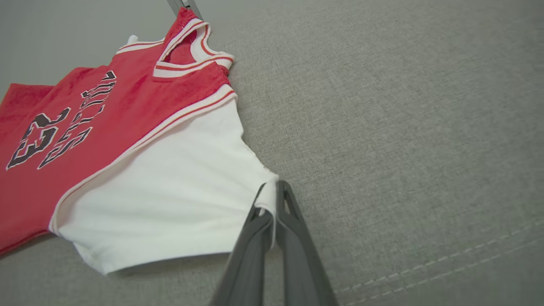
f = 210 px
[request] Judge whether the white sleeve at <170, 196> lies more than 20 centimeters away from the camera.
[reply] No.
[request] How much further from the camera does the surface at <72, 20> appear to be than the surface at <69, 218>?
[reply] 40.1 centimeters.
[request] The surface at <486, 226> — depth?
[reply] 8.4 centimeters.
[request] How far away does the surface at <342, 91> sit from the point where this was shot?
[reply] 14.4 centimeters.
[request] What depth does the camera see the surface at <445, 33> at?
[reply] 15.1 centimeters.
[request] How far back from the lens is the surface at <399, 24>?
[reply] 17.5 centimeters.
